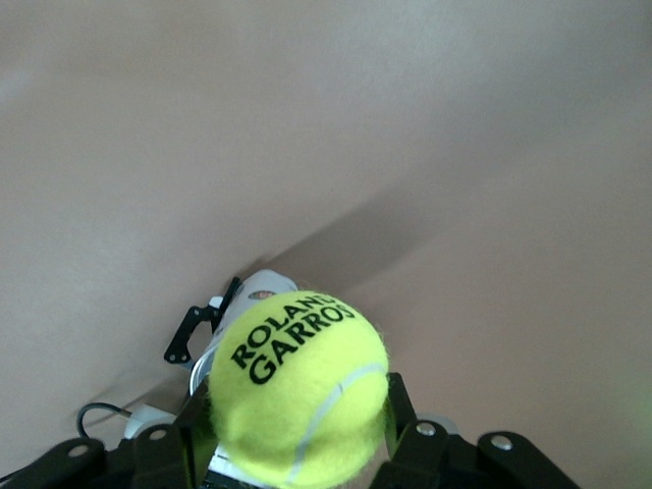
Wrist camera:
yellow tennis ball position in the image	299,385
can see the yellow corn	false
